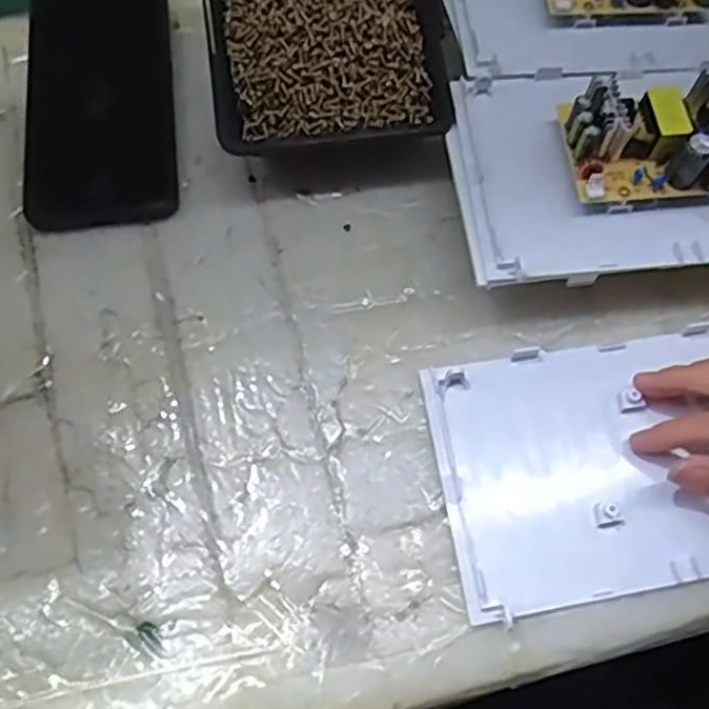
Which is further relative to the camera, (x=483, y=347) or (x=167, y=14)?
(x=167, y=14)

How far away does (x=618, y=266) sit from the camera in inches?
14.01

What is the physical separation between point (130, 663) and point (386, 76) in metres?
0.301

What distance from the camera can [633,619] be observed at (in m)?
0.332

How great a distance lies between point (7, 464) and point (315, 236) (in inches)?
7.22

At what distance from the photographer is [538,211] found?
362 millimetres

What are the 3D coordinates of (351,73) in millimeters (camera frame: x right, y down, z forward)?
(-1, -145, 386)

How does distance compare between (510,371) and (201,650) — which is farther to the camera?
(510,371)

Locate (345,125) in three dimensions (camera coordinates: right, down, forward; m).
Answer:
(-0.004, -0.117, 0.387)

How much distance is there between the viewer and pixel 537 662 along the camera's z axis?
0.327 meters

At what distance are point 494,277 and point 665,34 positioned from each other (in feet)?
0.613

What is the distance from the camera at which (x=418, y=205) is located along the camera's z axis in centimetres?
41.5

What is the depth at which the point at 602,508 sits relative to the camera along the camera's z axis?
0.341 m

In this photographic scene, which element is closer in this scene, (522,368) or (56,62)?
(522,368)

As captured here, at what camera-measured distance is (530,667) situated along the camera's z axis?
0.327 metres

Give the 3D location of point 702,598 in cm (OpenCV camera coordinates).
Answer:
(15.7, 11.0, 33.4)

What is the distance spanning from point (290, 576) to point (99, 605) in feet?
0.264

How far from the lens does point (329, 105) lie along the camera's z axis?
38.5 centimetres

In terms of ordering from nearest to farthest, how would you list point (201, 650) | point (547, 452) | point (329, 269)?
1. point (201, 650)
2. point (547, 452)
3. point (329, 269)

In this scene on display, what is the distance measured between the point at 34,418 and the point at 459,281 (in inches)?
8.59

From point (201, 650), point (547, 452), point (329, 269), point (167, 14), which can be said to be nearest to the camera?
point (201, 650)

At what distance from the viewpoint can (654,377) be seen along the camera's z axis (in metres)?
0.355

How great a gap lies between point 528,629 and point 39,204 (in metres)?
0.320
